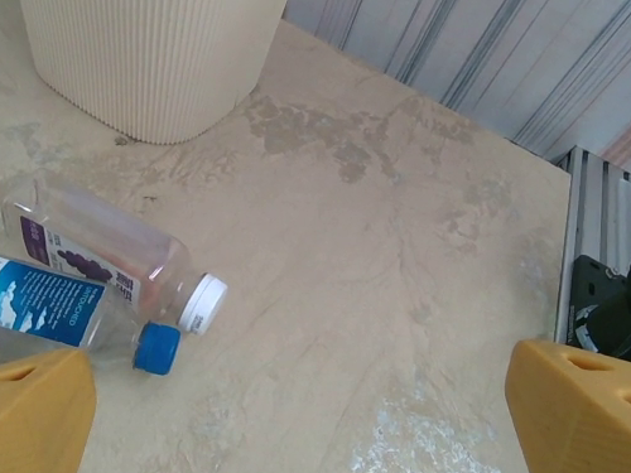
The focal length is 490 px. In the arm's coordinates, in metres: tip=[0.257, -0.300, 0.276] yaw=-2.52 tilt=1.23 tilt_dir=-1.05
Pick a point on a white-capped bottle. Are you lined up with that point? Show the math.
White-capped bottle: pixel (71, 230)
Spot straight below the gripper: below the picture
Offset right in the picture ≈ -0.100 m
Offset up in the picture ≈ 0.159 m
Picture right, in the arm's axes = (cos(yaw), sin(yaw)) = (cos(-2.52), sin(-2.52)) = (-0.813, -0.582)
Picture up, in the arm's axes = (-sin(yaw), cos(yaw)) = (0.582, -0.813)
Move = offset right * picture right + offset up * picture up = -0.100 * (-0.813, -0.582) + 0.159 * (0.582, -0.813) = (0.174, -0.071) m
Goal = tip + move = (0.257, -0.300) + (0.174, -0.071) = (0.431, -0.371) m
Length of the move = sqrt(0.174^2 + (-0.071)^2) = 0.188 m
Lined up (within 0.02 m)? 0.188 >= 0.02, so no
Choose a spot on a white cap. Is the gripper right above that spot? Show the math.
White cap: pixel (208, 297)
Spot straight below the gripper: below the picture
Offset right in the picture ≈ -0.005 m
Offset up in the picture ≈ 0.132 m
Picture right, in the arm's axes = (cos(yaw), sin(yaw)) = (cos(-2.52), sin(-2.52)) = (-0.813, -0.582)
Picture up, in the arm's axes = (-sin(yaw), cos(yaw)) = (0.582, -0.813)
Move = offset right * picture right + offset up * picture up = -0.005 * (-0.813, -0.582) + 0.132 * (0.582, -0.813) = (0.081, -0.104) m
Goal = tip + move = (0.257, -0.300) + (0.081, -0.104) = (0.338, -0.404) m
Length of the move = sqrt(0.081^2 + (-0.104)^2) = 0.132 m
Lined up (within 0.02 m)? 0.132 >= 0.02, so no
